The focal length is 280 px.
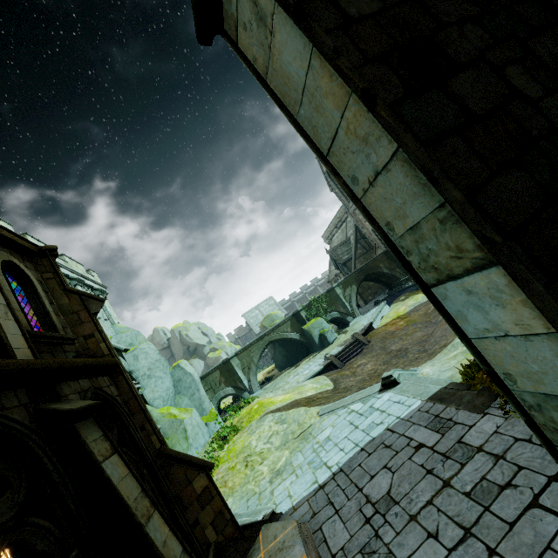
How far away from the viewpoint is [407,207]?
8.01 feet

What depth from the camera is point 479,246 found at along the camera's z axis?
6.77 ft

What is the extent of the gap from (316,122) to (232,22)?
161 centimetres

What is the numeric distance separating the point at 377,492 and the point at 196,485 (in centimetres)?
416

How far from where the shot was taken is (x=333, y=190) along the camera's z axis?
4506 centimetres

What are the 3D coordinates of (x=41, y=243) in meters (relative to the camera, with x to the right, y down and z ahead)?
(-14.94, -2.22, 17.55)

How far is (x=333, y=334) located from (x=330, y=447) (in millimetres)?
20792

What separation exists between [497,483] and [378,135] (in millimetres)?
5850

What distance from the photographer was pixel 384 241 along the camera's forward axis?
2.90 metres

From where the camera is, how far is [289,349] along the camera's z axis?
32.1 metres

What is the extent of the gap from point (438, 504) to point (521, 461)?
159 centimetres

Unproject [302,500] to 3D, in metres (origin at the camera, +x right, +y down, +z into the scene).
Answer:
(0.63, 6.04, 7.62)

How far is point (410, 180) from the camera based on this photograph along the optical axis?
7.44 feet

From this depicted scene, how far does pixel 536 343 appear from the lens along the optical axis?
6.88 ft

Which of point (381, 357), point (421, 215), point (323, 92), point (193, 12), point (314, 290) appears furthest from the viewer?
point (314, 290)

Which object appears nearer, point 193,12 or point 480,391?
point 193,12

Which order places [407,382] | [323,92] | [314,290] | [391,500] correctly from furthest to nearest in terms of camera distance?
[314,290]
[407,382]
[391,500]
[323,92]

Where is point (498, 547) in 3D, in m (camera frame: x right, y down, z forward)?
(3.00, 3.68, 3.81)

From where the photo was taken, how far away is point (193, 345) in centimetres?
6025

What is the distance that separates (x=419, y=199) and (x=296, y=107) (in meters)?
1.69

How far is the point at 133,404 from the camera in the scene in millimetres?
6688

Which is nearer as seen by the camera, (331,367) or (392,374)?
(392,374)

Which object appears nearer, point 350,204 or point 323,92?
point 323,92
